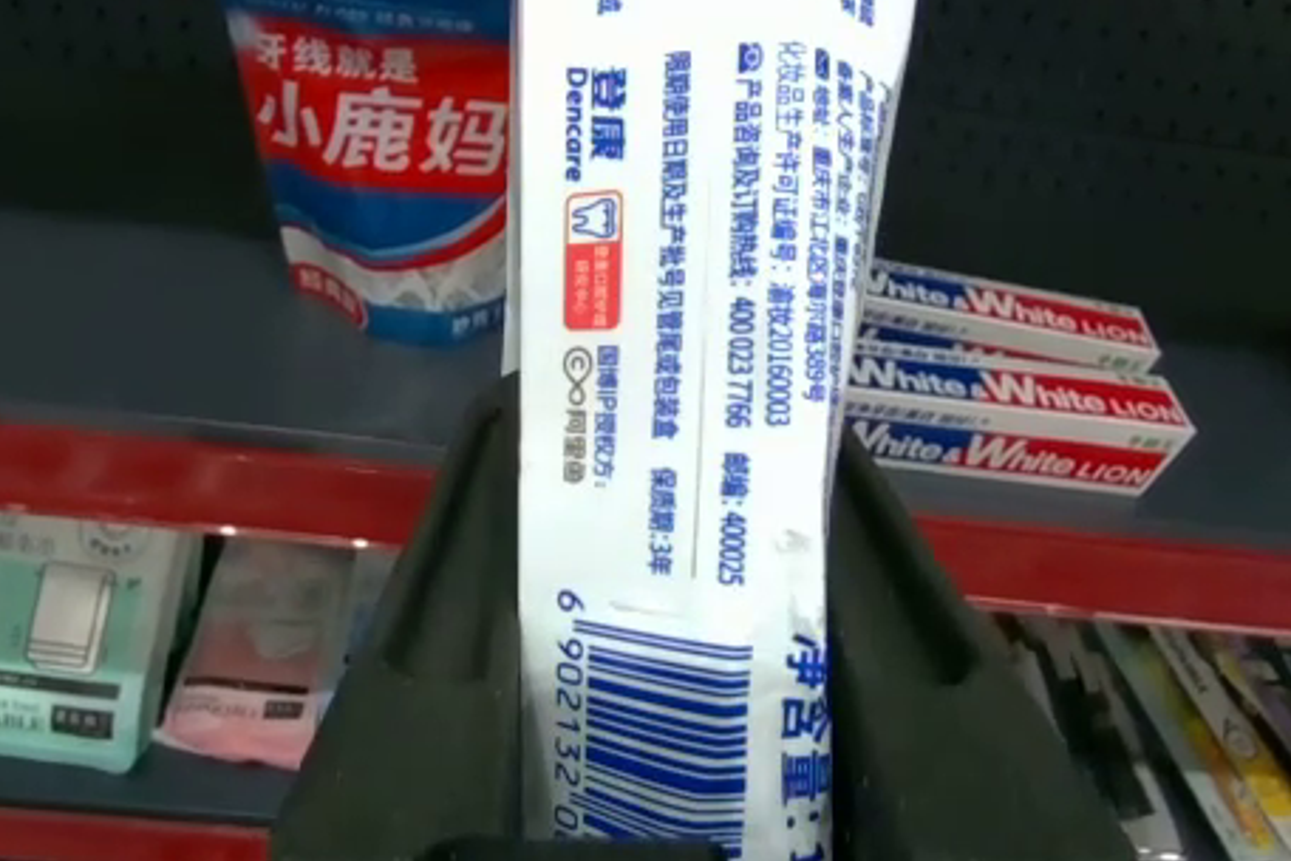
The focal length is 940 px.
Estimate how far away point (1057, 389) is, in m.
0.399
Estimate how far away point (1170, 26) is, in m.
0.558
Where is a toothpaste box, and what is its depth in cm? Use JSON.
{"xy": [1046, 423], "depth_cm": 39.3}
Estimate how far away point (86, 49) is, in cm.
58.3
